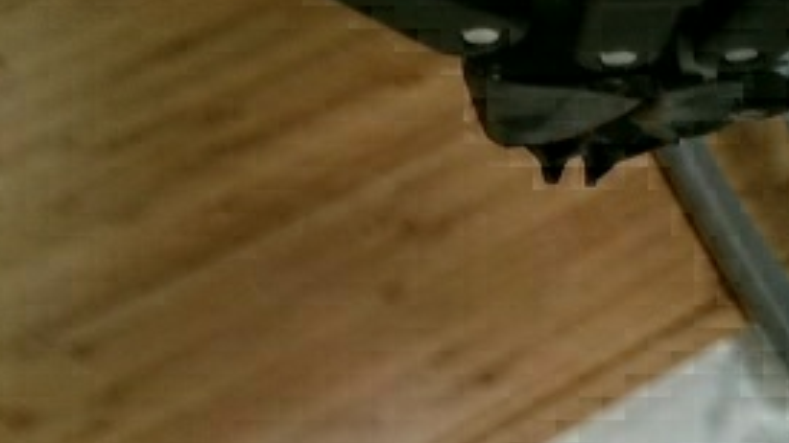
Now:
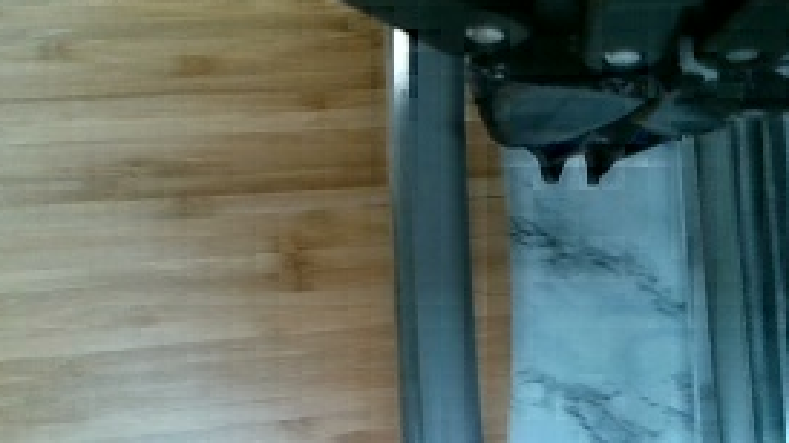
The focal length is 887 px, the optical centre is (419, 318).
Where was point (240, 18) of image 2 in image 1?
out of view
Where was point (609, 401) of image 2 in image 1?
out of view
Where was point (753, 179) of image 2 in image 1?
out of view
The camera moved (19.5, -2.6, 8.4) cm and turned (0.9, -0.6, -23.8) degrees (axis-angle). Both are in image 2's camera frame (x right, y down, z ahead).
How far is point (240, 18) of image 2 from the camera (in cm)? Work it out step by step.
Same point in image 1: out of view, so can't triangulate
Estimated depth: about 31.8 cm
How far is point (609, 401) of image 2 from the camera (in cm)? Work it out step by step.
Same point in image 1: out of view, so can't triangulate
Estimated depth: about 34.2 cm
